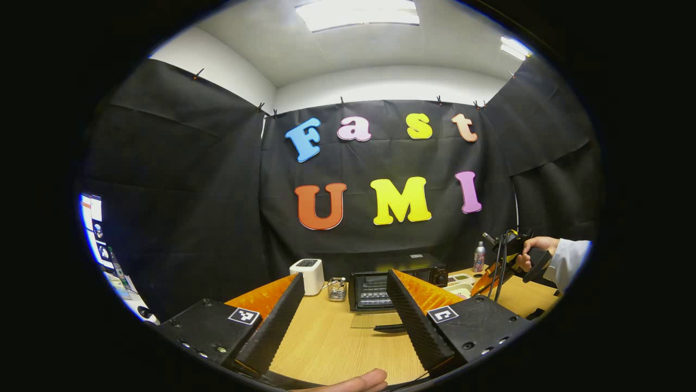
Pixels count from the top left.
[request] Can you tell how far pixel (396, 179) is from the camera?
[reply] 947 mm.
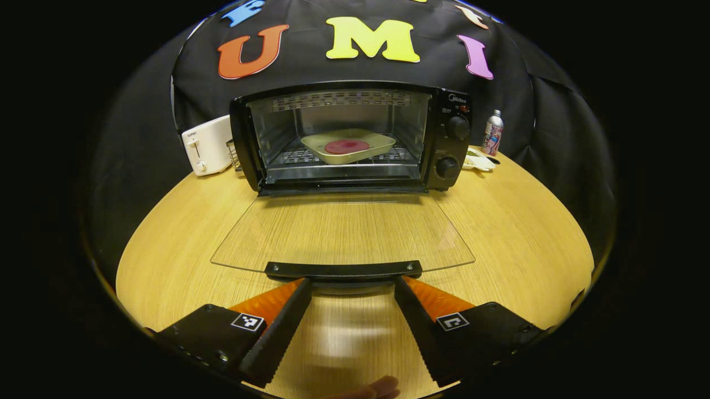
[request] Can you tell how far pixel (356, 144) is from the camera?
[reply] 300 mm.
